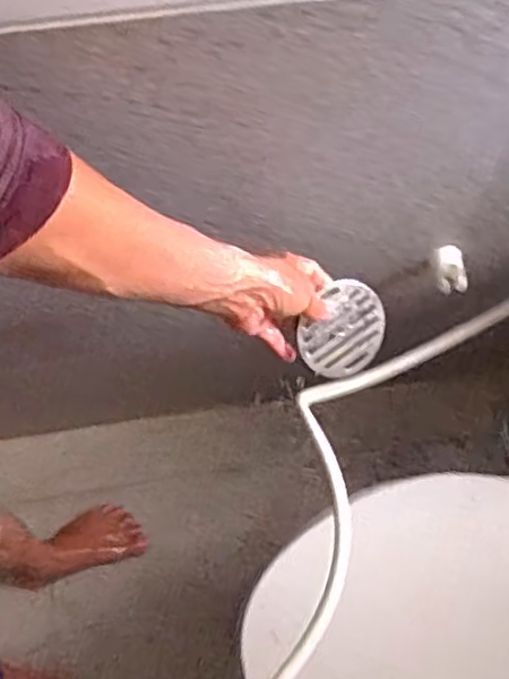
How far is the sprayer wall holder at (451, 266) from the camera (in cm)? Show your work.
Endpoints: (443, 245), (454, 292)
Actual span ≈ 5.3 cm
Apparent span = √((454 - 443)² + (292 - 245)²) = 48 px
Focal length ≈ 720 px
Depth = focal length · actual span / apparent span = 720 · 5.3 / 48 = 79.5 cm
